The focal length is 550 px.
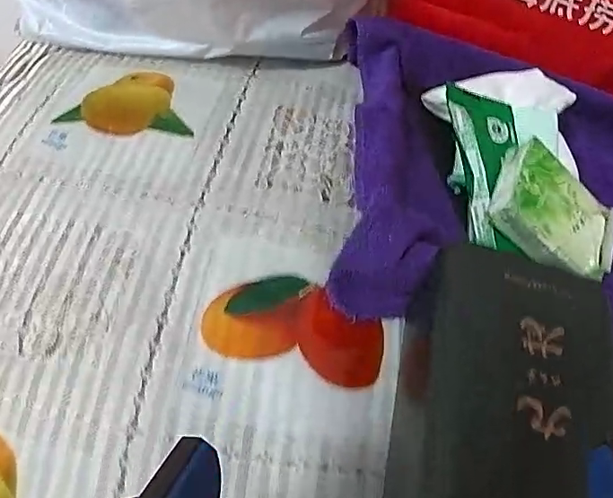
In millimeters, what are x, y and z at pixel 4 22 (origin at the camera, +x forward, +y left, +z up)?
(511, 344, 252)

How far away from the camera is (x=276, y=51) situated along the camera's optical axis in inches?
13.91

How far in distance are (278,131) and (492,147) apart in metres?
0.127

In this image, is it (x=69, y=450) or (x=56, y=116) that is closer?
(x=69, y=450)

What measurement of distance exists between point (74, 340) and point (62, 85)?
7.39 inches

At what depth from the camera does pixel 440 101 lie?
0.329 meters

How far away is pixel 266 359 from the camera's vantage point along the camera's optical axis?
236 millimetres

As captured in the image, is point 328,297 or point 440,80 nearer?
point 328,297

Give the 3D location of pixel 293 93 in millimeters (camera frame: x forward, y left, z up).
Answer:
(357, 11, 103)

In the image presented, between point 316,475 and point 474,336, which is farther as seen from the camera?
point 316,475

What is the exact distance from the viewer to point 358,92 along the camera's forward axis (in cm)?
37.2

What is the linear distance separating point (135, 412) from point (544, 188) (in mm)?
219

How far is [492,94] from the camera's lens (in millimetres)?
330

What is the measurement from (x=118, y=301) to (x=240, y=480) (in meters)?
0.098

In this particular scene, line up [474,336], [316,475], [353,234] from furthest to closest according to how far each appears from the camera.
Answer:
[353,234], [316,475], [474,336]

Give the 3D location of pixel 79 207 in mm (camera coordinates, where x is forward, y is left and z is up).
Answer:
(272, 120, 23)

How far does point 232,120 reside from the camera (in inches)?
12.98

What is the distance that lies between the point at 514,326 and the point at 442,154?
0.171 meters

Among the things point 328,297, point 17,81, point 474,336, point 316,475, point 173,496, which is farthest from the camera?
point 17,81

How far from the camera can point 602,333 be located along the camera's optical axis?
0.636 feet

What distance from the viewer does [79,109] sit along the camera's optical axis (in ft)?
1.037

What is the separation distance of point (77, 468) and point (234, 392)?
0.074m

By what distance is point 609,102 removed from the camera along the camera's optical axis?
1.235ft
